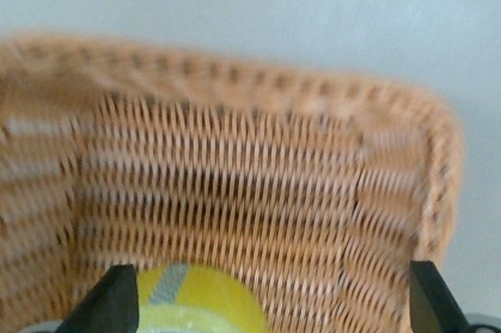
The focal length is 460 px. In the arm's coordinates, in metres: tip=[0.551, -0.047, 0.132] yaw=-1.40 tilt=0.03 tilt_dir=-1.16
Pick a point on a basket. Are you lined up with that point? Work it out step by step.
Basket: pixel (111, 152)
Spot straight below the gripper: (279, 177)
Error right in the image ≈ -0.101 m
Error up in the image ≈ 0.018 m
Image right, in the arm's axes = (cos(yaw), sin(yaw)) = (cos(-1.40), sin(-1.40)) = (0.170, -0.985)
Image up, in the arm's axes = (-sin(yaw), cos(yaw)) = (0.985, 0.170)
Move = error right · image right + error up · image up = -0.101 · (0.170, -0.985) + 0.018 · (0.985, 0.170) = (0.001, 0.103) m
Goal = tip + move = (0.551, -0.047) + (0.001, 0.103) = (0.552, 0.056) m
Length of the move = √(0.001² + 0.103²) = 0.103 m
Lined up (within 0.02 m)? 0.103 ≥ 0.02, so no
